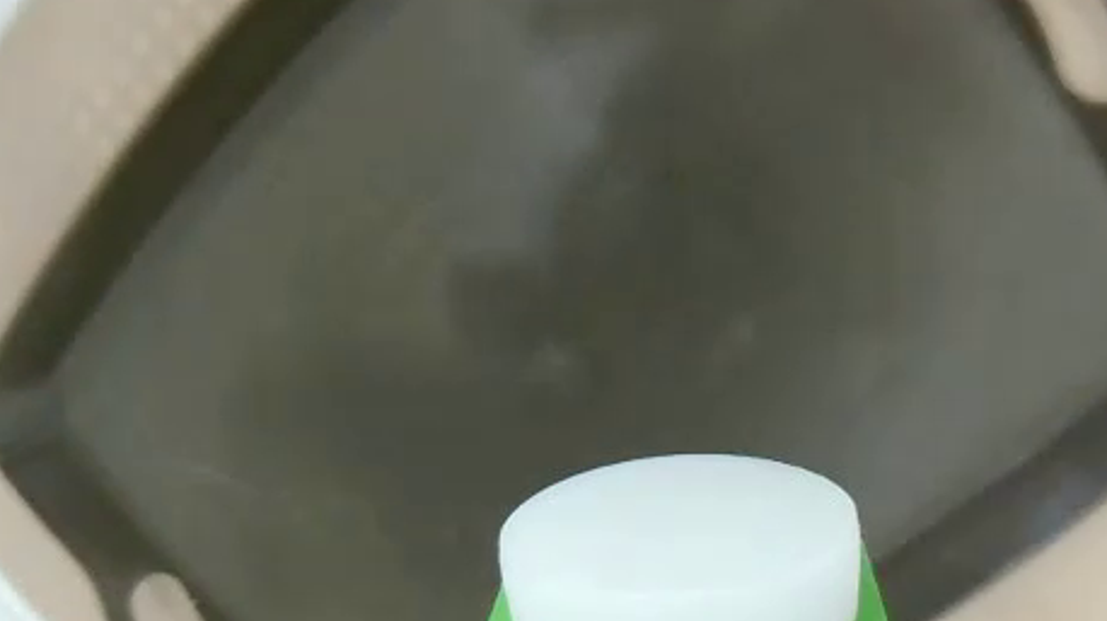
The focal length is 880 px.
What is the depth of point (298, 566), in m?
0.304
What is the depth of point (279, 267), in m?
0.264
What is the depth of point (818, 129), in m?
0.249
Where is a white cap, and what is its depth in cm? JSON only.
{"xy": [661, 576], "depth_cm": 11.0}
